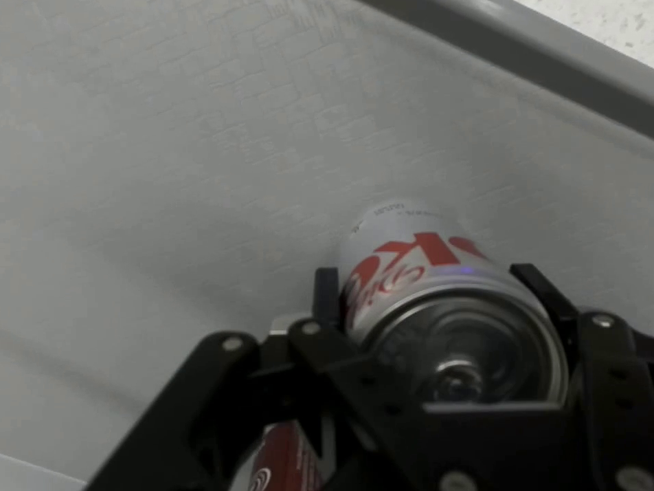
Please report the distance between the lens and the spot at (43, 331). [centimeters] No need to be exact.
Approx. 24 cm

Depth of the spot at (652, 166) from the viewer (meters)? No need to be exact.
Approx. 0.22 m

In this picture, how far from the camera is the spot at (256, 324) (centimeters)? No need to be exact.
Approx. 24 cm

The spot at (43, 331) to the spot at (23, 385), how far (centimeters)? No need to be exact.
Approx. 3 cm

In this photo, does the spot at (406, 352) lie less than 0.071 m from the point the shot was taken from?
No

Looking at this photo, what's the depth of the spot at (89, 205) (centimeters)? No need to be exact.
Approx. 22 cm

